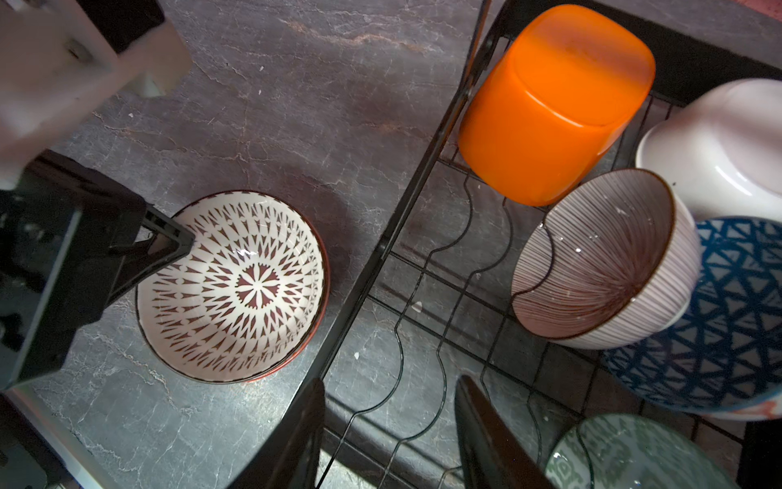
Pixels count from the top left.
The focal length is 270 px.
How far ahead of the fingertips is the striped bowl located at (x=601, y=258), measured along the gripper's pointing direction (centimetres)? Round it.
11 cm.
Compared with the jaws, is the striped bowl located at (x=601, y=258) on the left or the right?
Right.
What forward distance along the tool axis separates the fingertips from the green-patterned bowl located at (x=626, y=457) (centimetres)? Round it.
4 cm.
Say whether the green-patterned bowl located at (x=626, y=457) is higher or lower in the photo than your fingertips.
Lower.
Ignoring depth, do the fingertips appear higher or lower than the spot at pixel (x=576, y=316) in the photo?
Lower.
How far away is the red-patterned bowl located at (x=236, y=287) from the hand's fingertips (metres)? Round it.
0.17 m.
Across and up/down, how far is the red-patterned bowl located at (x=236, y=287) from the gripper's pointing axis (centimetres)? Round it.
Left 12 cm, then down 4 cm.
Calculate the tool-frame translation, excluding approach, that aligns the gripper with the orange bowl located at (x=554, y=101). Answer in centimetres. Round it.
Right 10 cm, then up 8 cm.
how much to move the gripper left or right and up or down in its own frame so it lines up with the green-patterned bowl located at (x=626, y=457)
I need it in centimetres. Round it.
Right 16 cm, then down 11 cm.
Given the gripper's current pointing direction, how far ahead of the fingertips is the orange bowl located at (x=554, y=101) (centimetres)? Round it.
12 cm.
